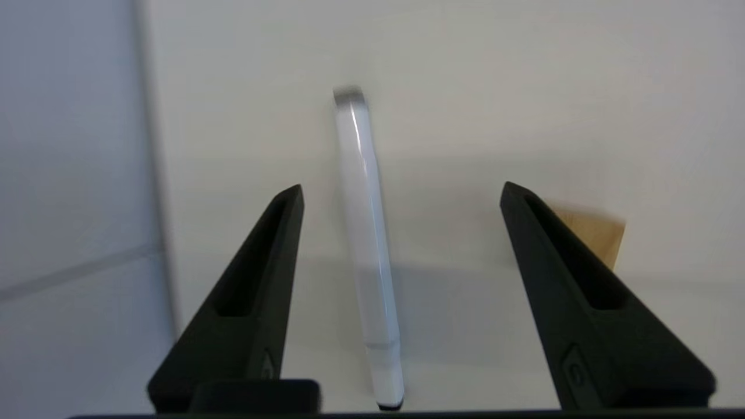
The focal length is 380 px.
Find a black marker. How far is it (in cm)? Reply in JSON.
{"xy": [367, 244], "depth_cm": 18.1}
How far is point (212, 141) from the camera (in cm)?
19.8
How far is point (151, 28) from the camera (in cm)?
19.7
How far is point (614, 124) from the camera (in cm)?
15.1
